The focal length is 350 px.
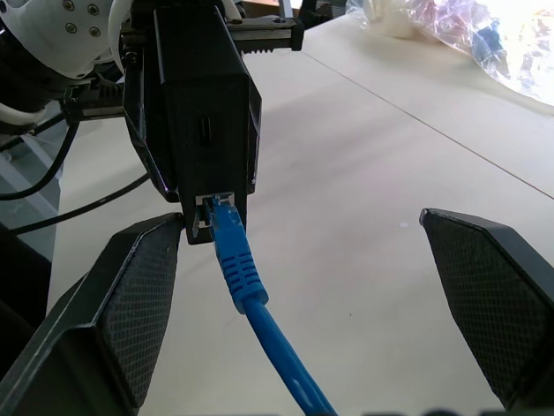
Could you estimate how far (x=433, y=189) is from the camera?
27.5 cm

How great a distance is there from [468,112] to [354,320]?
24.9 cm

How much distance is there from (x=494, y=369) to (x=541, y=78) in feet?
1.175

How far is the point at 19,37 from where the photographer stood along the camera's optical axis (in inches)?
6.63

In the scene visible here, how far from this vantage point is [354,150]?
0.334 m

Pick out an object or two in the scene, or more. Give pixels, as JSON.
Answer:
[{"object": "blue Ethernet cable", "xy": [243, 279]}]

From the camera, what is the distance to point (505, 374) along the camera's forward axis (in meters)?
0.067

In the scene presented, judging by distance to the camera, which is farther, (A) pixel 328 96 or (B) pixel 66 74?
(A) pixel 328 96

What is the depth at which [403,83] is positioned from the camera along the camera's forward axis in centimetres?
40.1

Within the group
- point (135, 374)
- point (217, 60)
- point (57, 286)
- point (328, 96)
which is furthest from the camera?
point (328, 96)

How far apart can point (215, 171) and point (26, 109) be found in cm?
17.2

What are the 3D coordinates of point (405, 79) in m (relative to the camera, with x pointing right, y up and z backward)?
(0.150, 0.151, -0.406)

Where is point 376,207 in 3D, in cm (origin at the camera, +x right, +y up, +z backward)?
(7.7, 0.1, -27.3)

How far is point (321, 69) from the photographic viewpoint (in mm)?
477

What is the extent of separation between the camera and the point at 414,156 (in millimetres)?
310

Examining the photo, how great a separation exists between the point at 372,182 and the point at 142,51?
0.218 metres

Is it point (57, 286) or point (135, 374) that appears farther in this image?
point (57, 286)

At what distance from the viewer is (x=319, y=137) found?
36.0 centimetres
